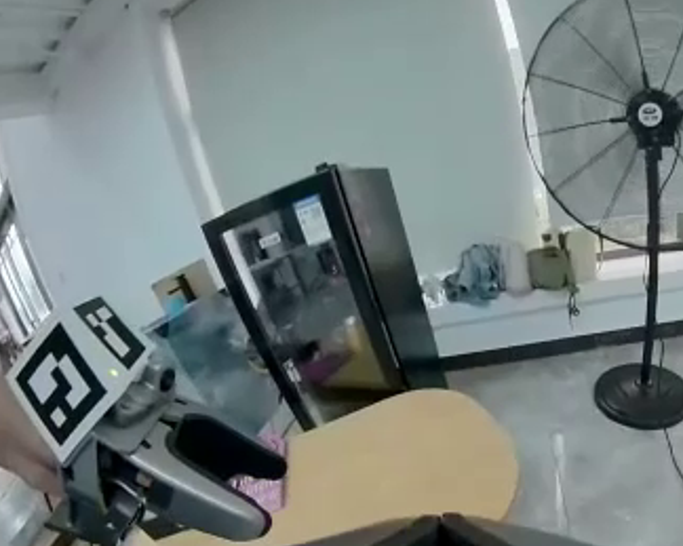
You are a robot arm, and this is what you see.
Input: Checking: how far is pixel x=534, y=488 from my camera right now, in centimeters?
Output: approximately 73.9cm
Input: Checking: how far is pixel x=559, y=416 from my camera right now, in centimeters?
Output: approximately 97.4cm
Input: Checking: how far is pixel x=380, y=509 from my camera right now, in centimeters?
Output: approximately 49.5cm
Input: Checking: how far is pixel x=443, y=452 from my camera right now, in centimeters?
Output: approximately 56.6cm
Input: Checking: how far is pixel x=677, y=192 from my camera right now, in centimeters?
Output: approximately 107.4cm
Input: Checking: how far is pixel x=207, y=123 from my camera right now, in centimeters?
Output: approximately 193.3cm
